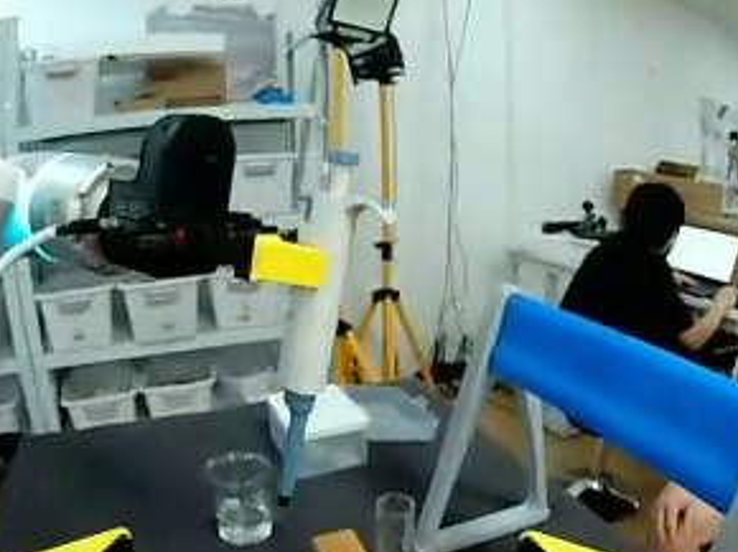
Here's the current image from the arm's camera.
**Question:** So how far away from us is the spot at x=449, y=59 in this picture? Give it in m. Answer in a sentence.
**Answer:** The spot at x=449, y=59 has a depth from the camera of 2.697 meters.

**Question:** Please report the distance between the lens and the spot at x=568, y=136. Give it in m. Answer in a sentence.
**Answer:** The spot at x=568, y=136 has a depth from the camera of 3.092 meters.

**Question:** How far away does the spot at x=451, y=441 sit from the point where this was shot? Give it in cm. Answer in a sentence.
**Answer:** The spot at x=451, y=441 has a depth from the camera of 47.7 centimeters.

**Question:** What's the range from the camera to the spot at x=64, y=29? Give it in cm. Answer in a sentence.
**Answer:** The spot at x=64, y=29 is at a depth of 194.6 centimeters.

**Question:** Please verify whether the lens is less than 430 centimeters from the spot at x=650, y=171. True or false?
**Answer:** true

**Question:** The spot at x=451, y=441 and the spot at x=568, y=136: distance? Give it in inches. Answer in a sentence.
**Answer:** The distance separating the spot at x=451, y=441 and the spot at x=568, y=136 is roughly 119.7 inches.

